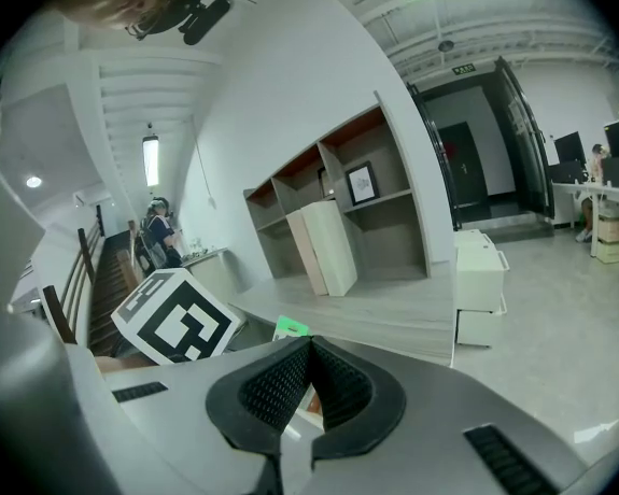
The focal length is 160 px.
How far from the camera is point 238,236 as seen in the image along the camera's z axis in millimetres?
1349

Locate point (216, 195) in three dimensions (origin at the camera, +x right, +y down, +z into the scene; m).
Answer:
(-0.875, -0.498, 1.410)

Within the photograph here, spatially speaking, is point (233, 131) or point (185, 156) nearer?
point (233, 131)

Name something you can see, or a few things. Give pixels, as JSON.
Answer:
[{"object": "white cabinet", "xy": [480, 285]}]

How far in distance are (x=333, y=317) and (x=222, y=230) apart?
1.525 m

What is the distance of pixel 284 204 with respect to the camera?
74.4 centimetres

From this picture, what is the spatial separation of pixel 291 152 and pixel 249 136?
40.5cm

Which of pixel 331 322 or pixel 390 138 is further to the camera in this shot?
pixel 390 138

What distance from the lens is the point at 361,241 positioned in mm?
621

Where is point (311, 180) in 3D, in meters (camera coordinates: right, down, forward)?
(0.008, -0.307, 0.717)

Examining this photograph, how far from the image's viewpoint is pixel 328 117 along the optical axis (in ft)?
1.855

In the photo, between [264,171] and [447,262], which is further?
[264,171]

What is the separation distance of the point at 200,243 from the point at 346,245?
6.327 ft

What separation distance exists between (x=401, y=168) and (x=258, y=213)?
782 millimetres

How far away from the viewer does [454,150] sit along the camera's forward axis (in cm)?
187.4

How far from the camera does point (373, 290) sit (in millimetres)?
471

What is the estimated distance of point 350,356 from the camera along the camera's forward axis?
0.233ft

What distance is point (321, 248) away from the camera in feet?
1.627
